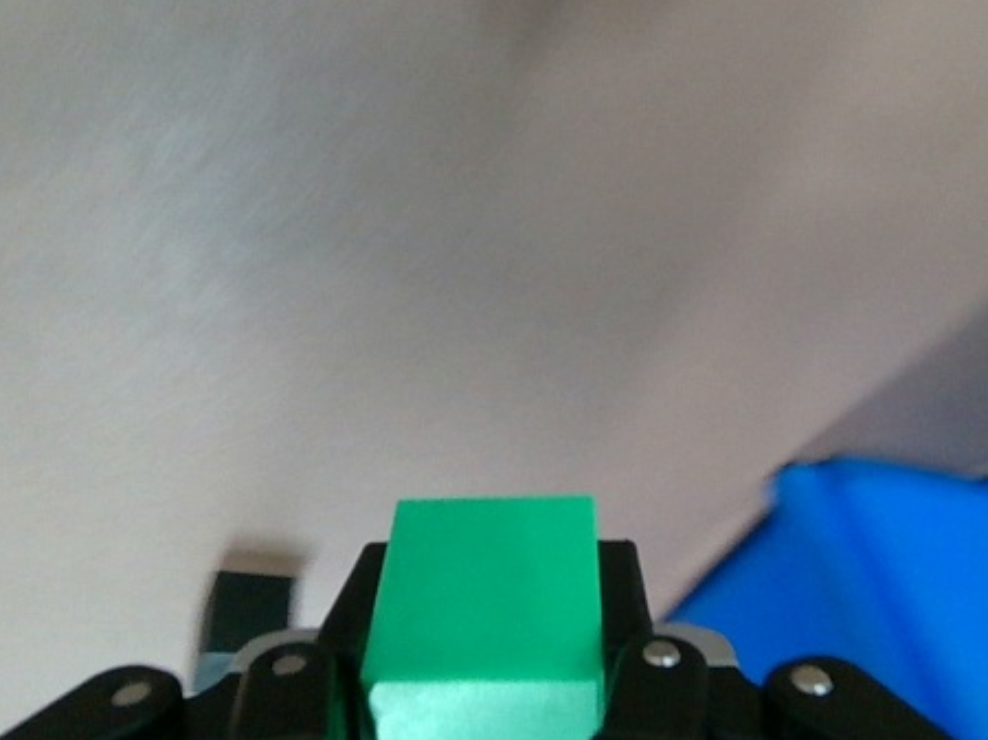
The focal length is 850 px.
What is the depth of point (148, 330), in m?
0.258
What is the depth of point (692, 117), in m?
0.239
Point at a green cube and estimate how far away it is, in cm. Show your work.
Location: (492, 589)
Edge pixels: (367, 646), (600, 646)
Span in pixels = 600 - 367 = 233 px
Real span ≈ 3.3 cm
Distance = focal length * real span / span in pixels = 850 * 3.3 / 233 = 12.0 cm
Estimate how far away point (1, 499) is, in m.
0.299
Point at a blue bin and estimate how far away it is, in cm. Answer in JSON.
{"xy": [969, 620], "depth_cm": 31.5}
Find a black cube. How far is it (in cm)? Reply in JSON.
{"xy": [255, 598], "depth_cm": 34.8}
